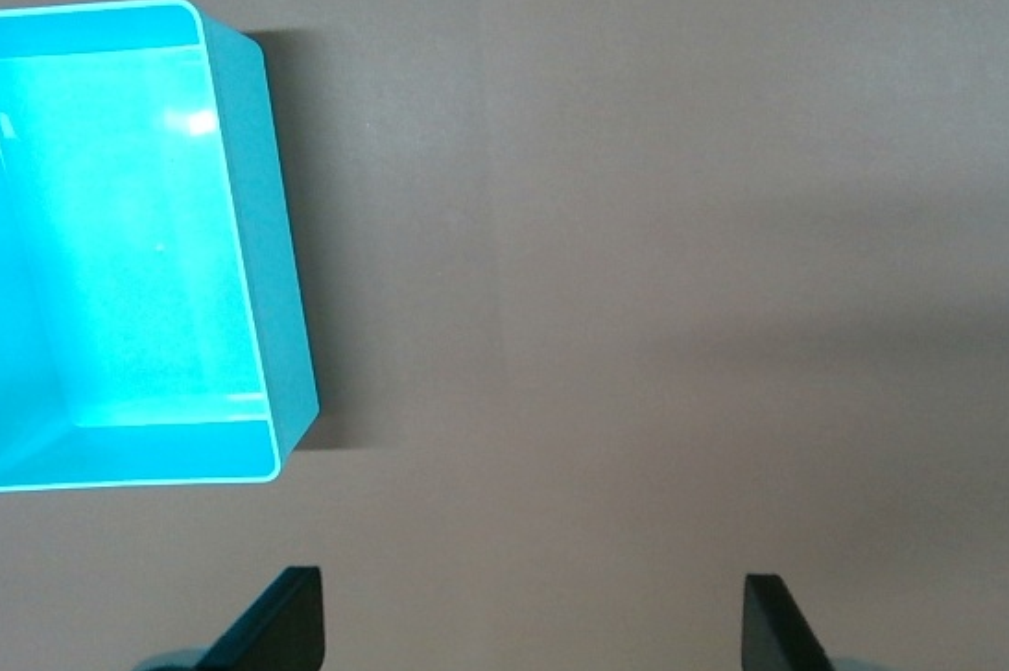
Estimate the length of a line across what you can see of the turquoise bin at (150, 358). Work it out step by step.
Physical size ≈ 33.2 cm
Edge pixels: (150, 0), (150, 482)
Apparent size = 482 − 0 = 482 px
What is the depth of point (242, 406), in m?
0.607
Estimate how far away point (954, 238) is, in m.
0.547
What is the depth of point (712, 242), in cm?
55.4
